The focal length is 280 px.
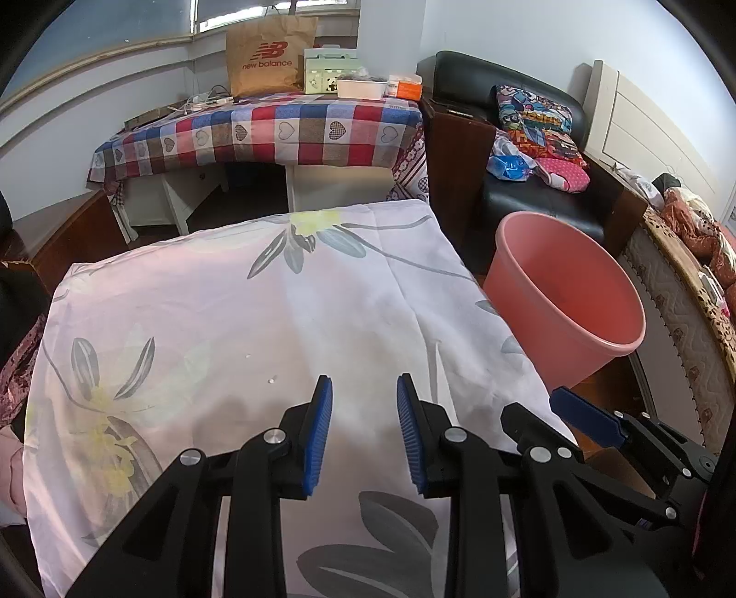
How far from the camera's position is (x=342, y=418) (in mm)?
181

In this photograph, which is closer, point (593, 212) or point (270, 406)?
point (270, 406)

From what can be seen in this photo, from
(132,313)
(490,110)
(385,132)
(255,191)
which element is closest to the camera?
(132,313)

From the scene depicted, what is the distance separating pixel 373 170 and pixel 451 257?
0.662 metres

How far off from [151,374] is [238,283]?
118mm

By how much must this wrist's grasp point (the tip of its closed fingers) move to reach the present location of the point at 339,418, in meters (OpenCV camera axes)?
(-0.017, 0.036, 0.051)

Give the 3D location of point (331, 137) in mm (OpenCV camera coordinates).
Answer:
(-99, -504, 704)

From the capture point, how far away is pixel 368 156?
2.471ft

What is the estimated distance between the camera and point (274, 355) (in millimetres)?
207

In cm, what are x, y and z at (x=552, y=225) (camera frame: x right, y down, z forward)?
(26.8, -12.5, 33.0)

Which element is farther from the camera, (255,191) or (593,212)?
(255,191)

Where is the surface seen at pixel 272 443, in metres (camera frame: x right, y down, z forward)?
(-0.028, 0.039, 0.075)

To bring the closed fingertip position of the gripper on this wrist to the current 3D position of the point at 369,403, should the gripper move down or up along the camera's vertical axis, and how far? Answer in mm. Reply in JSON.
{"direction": "down", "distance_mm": 28}

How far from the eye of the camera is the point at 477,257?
0.917 metres

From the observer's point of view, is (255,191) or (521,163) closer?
(521,163)

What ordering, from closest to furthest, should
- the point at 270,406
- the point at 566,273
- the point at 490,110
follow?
the point at 270,406, the point at 566,273, the point at 490,110

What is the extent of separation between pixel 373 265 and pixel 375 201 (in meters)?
0.722

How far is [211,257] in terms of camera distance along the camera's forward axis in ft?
0.856

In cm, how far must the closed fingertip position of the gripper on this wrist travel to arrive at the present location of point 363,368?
7.6

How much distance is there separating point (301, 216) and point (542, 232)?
328 mm

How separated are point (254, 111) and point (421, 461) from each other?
0.918 meters

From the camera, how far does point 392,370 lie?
207 millimetres

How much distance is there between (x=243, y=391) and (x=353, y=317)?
106 millimetres

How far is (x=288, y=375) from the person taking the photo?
0.649 feet

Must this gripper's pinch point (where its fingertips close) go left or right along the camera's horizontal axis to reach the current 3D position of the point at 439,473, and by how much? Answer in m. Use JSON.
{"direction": "right", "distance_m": 0.020}

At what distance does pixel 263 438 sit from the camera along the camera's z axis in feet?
0.251

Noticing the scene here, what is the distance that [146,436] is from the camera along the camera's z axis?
0.150 meters
